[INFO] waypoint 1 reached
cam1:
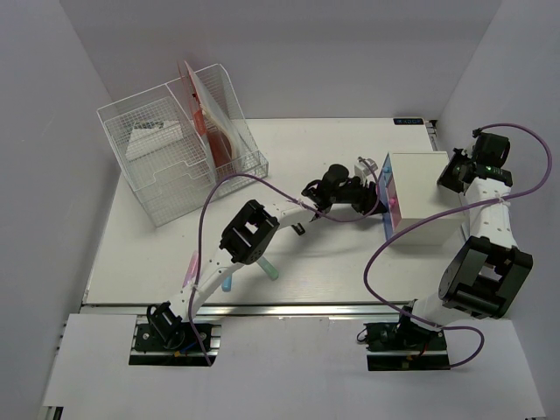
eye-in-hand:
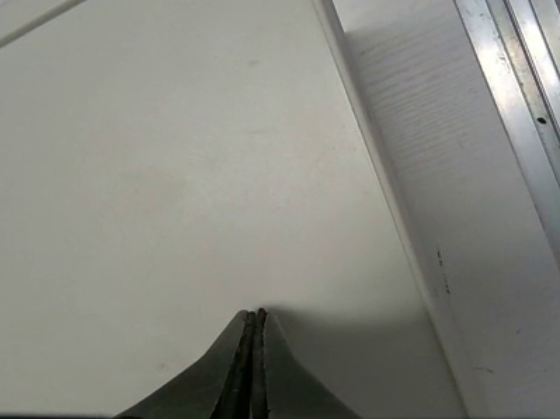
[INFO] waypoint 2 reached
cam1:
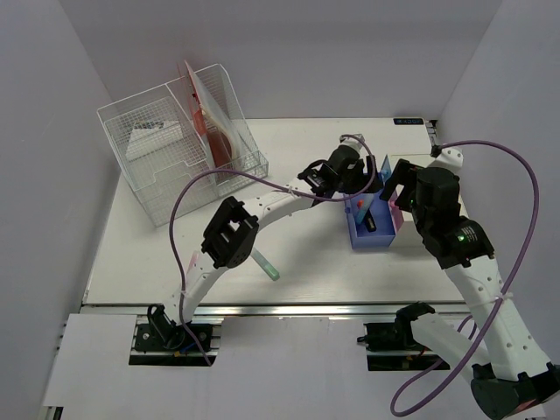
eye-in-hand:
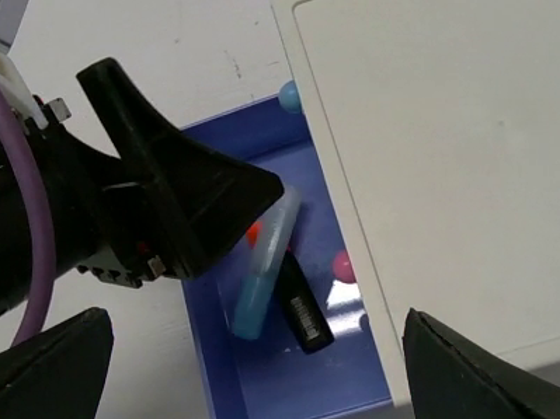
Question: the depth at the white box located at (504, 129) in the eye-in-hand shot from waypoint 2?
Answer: about 0.268 m

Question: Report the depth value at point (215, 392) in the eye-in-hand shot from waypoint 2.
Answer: about 0.349 m

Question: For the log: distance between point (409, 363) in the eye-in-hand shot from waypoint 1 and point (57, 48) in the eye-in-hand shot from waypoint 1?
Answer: about 0.129 m

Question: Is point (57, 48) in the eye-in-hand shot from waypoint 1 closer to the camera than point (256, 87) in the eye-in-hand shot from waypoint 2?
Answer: yes

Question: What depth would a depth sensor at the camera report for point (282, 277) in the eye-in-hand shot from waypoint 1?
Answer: about 0.146 m

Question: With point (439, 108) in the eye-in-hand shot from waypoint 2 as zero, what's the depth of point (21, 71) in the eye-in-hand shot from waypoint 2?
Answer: about 0.267 m

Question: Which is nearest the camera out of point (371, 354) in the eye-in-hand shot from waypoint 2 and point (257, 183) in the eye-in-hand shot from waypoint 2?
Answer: point (257, 183) in the eye-in-hand shot from waypoint 2

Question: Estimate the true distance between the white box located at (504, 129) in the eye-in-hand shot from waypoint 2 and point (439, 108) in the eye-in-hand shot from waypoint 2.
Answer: about 0.032 m

